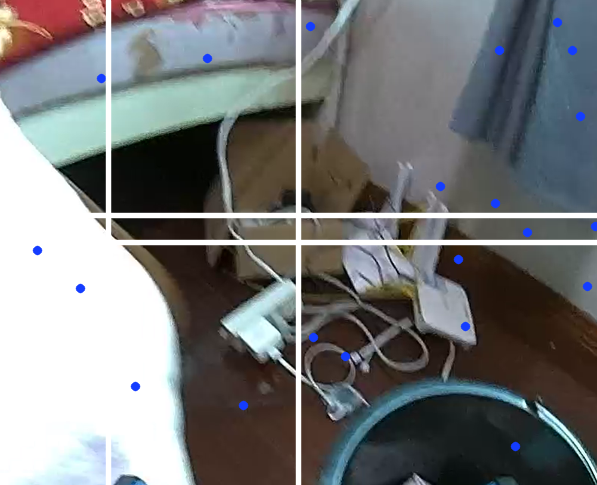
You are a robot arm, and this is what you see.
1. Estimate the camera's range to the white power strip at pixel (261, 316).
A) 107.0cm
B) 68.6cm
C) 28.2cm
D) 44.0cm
B) 68.6cm
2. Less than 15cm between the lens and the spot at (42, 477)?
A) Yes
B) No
A) Yes
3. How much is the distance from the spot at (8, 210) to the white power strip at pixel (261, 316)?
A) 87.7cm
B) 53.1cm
B) 53.1cm
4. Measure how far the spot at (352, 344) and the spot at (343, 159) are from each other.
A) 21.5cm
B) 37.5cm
B) 37.5cm
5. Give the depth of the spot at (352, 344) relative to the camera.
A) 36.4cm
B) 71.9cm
B) 71.9cm
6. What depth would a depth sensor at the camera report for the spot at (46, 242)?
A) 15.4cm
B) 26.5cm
A) 15.4cm
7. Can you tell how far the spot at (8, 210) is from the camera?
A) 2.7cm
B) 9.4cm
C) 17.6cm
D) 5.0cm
C) 17.6cm
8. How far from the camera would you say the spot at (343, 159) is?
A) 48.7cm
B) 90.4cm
B) 90.4cm
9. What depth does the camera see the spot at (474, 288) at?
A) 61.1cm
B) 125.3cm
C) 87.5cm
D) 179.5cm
C) 87.5cm
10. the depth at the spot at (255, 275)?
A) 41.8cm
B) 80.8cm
B) 80.8cm
